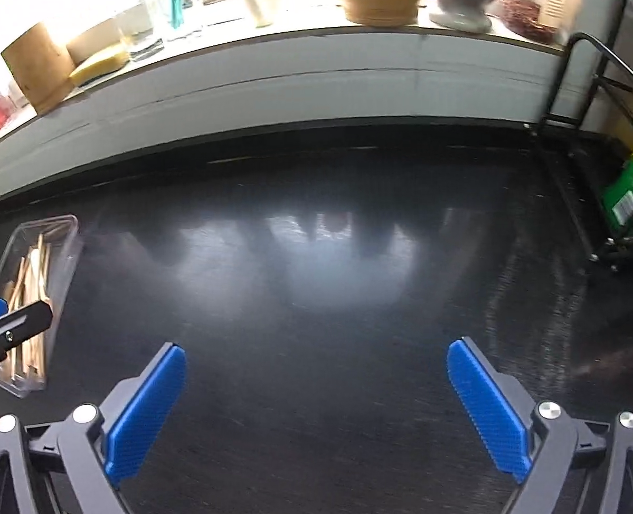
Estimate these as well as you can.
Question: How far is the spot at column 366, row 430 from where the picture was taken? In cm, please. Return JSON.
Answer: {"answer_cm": 25.8}

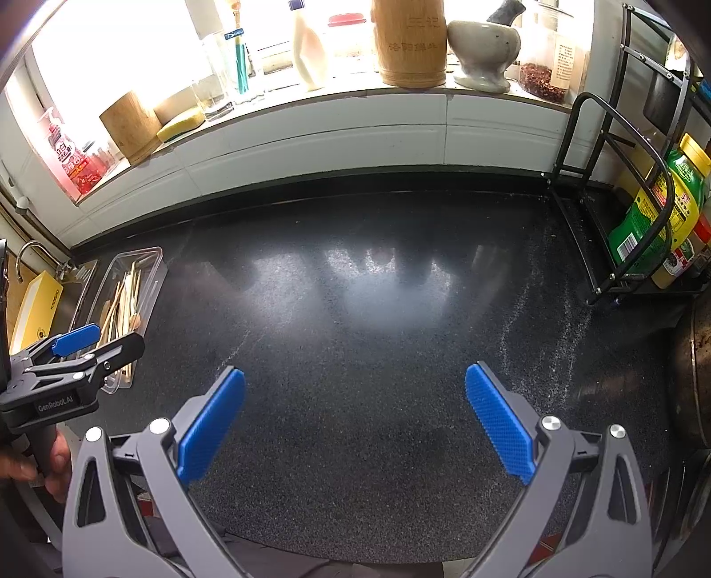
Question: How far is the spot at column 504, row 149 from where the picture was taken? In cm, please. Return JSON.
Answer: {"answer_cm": 33.8}

